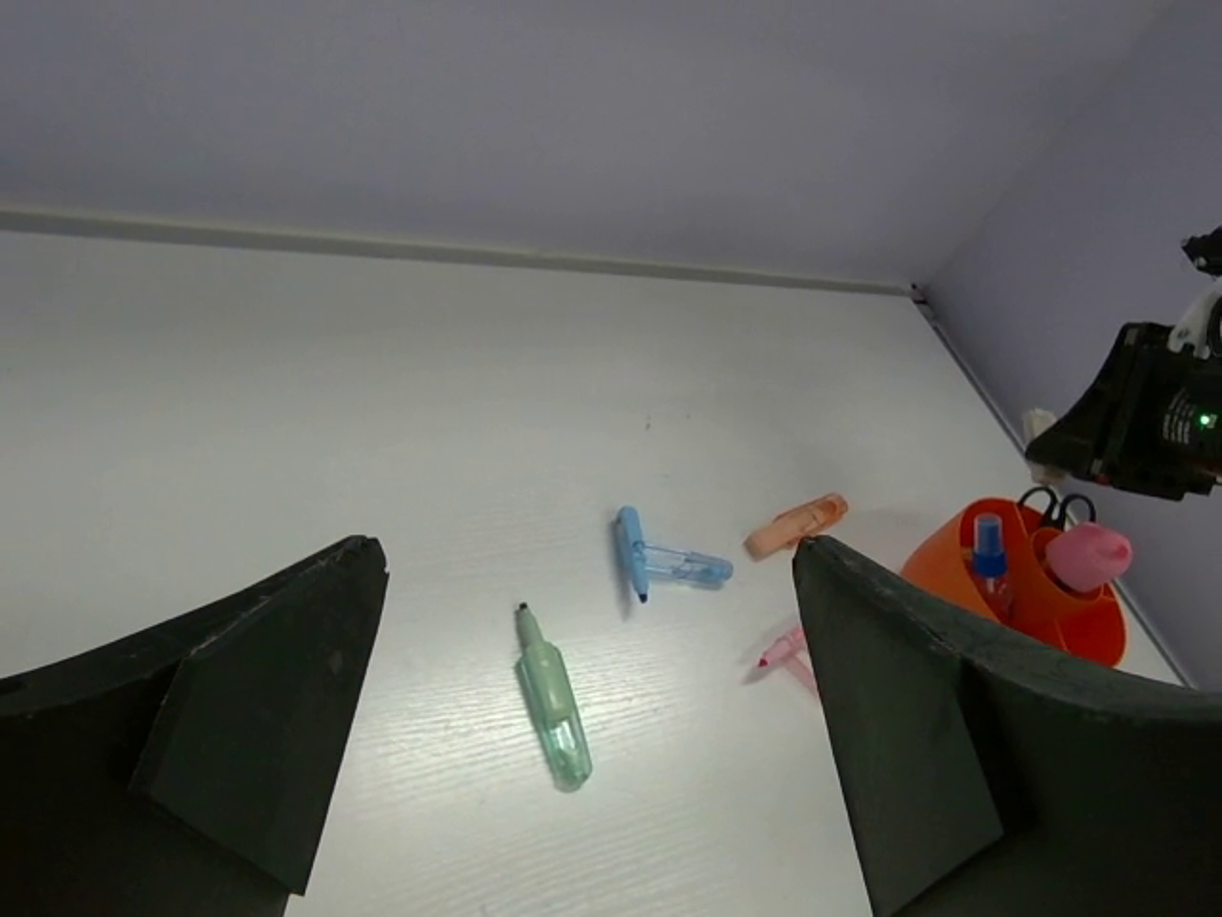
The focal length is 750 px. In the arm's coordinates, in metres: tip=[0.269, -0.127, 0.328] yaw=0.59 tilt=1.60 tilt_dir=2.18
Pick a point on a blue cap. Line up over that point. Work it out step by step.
Blue cap: pixel (990, 549)
Going straight down, the gripper lands at: (394, 888)
Error right in the picture ≈ 0.347 m
Error up in the picture ≈ 0.208 m
Picture right, in the arm's axes = (cos(yaw), sin(yaw)) = (cos(0.59), sin(0.59)) = (0.831, 0.556)
Picture up, in the arm's axes = (-sin(yaw), cos(yaw)) = (-0.556, 0.831)
Move = error right × picture right + error up × picture up = 0.347 × (0.831, 0.556) + 0.208 × (-0.556, 0.831) = (0.173, 0.366) m
Target = tip + move = (0.269, -0.127) + (0.173, 0.366) = (0.442, 0.239) m
Length of the move = √(0.173² + 0.366²) = 0.405 m
Already lined up (within 0.02 m)? 0.405 ≥ 0.02, so no
